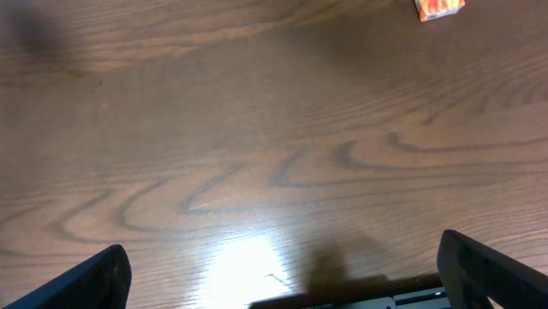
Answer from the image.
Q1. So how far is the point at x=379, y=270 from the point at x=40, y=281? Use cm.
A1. That's roughly 48.3 centimetres.

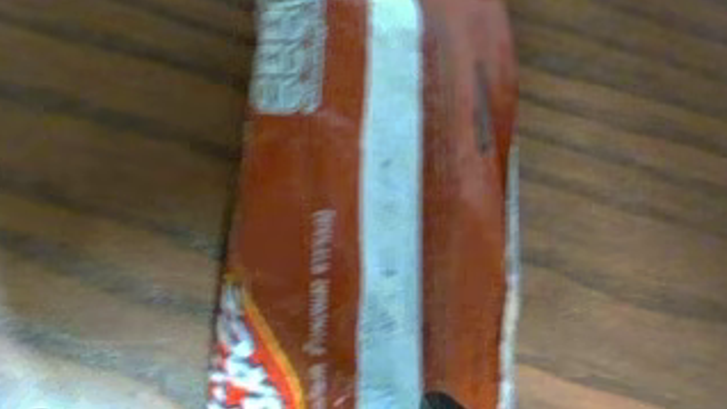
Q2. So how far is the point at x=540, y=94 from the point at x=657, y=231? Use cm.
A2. That's roughly 3.6 centimetres.

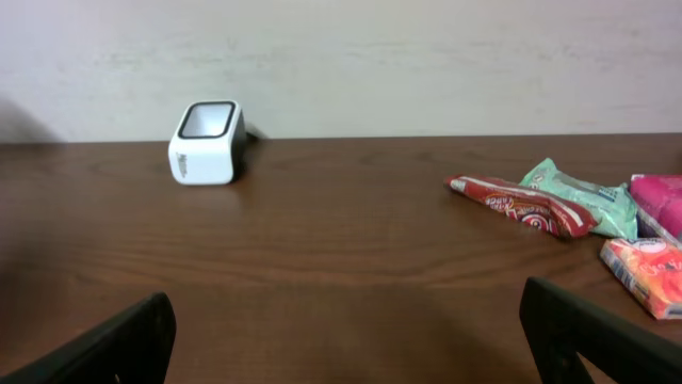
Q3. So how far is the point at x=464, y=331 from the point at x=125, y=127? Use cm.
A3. That's roughly 64.0 centimetres.

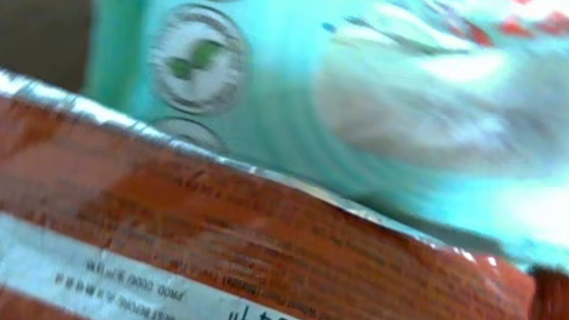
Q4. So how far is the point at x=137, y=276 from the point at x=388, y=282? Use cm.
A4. That's roughly 4.0 centimetres.

